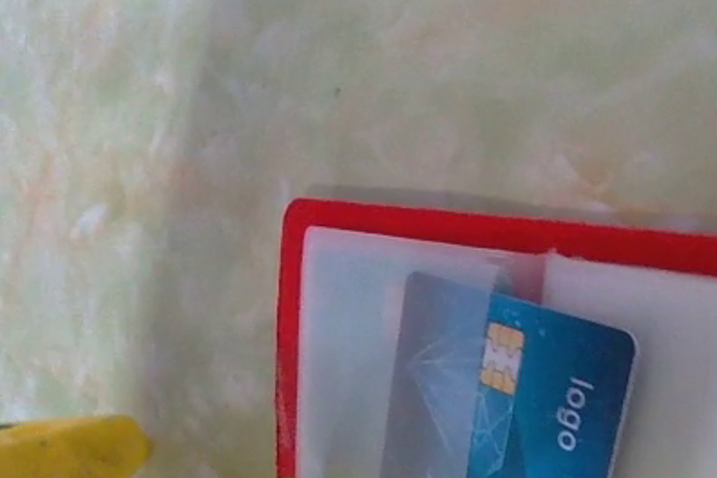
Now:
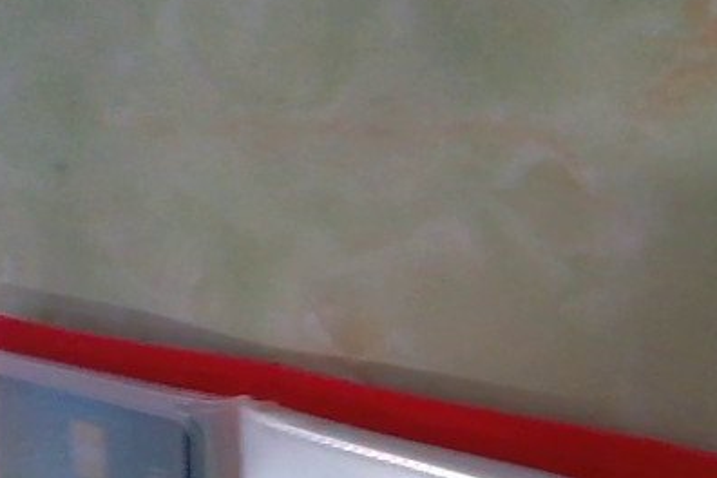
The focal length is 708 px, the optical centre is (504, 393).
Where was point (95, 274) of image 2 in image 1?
[360, 174]
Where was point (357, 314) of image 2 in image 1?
[603, 144]
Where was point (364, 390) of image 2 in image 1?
[610, 210]
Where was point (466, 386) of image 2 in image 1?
[712, 184]
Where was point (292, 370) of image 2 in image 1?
[540, 210]
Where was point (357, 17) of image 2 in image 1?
out of view
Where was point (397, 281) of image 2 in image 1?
[643, 103]
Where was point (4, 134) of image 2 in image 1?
[292, 78]
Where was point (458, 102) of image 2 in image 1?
out of view
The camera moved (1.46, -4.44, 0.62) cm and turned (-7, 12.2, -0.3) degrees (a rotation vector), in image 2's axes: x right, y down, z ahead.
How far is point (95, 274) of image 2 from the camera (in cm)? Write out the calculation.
Same point in image 1: (360, 174)
Lens distortion: small
Without the rotation = (360, 174) rotated by (7, -12.2, 0.3) degrees = (183, 53)
Disparity in y = 53 − 274 = -221 px
Pixels from centre = 53 − 393 = -340 px
Depth = (focal length × move down − pixels from centre × move ahead) ÷ disparity = (708 × (-4.44) − (-340) × 0.62) ÷ (-221) = (-3143.52 − (-210.8)) ÷ (-221) = -2932.72 ÷ (-221) = 13.3 cm
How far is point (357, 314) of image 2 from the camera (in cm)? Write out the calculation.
Same point in image 1: (603, 144)
Lens distortion: small
Without the rotation = (603, 144) rotated by (7, -12.2, 0.3) degrees = (454, 44)
Disparity in y = 44 − 314 = -270 px
Pixels from centre = 44 − 393 = -349 px
Depth = (focal length × move down − pixels from centre × move ahead) ÷ disparity = (708 × (-4.44) − (-349) × 0.62) ÷ (-270) = (-3143.52 − (-216.38)) ÷ (-270) = -2927.14 ÷ (-270) = 10.8 cm
